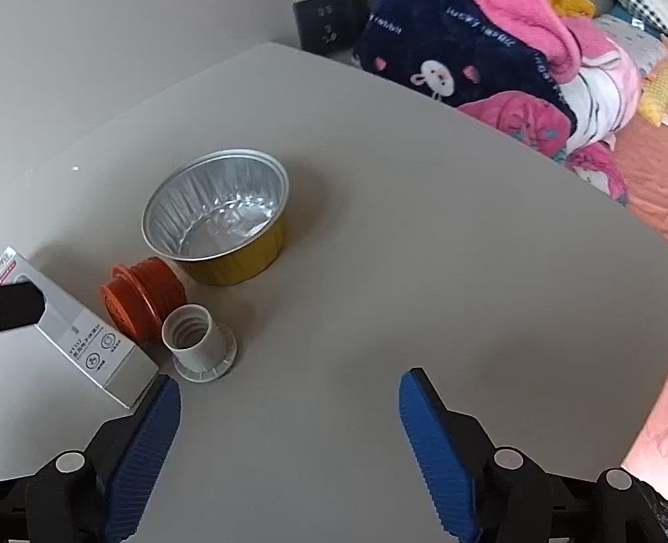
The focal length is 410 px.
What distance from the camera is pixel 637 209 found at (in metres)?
0.564

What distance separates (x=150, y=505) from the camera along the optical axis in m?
0.144

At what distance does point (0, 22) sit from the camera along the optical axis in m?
0.223

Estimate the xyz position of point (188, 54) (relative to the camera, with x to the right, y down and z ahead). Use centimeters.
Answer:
(-15.3, -24.0, 38.3)

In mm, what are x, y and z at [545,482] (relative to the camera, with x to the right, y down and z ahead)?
(44, 42, 66)

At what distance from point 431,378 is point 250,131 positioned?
0.767 ft

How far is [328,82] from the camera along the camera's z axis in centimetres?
34.5

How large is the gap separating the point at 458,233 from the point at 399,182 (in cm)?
5.4

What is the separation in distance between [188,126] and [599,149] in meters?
0.600

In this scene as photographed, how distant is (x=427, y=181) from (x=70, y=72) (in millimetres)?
349

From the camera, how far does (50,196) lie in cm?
29.4

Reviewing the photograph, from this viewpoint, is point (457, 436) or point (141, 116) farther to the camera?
point (141, 116)

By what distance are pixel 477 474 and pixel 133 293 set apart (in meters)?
0.157

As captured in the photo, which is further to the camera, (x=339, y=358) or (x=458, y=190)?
(x=458, y=190)

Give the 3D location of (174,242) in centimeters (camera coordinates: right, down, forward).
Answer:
(-9.1, -1.7, 22.2)

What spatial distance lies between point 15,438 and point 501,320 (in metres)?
0.266

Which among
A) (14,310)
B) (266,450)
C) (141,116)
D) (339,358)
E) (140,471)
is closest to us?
(140,471)

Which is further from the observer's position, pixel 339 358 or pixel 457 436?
pixel 339 358

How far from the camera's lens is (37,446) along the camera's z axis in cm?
15.9

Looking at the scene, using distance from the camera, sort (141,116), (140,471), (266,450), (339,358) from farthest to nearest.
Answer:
(141,116) → (339,358) → (266,450) → (140,471)

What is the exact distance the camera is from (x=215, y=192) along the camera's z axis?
241 mm

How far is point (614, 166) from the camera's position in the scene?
52.1 centimetres

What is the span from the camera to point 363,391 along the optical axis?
0.172 m
